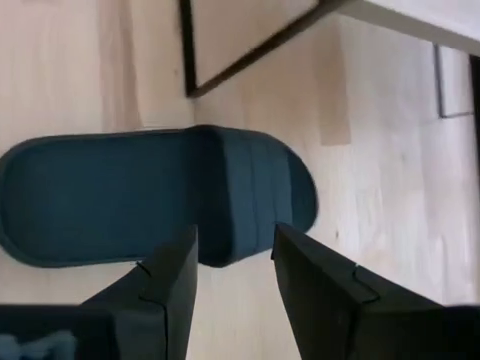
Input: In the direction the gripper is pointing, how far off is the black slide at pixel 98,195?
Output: ~7.9cm
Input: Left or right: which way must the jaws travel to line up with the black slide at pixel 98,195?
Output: left
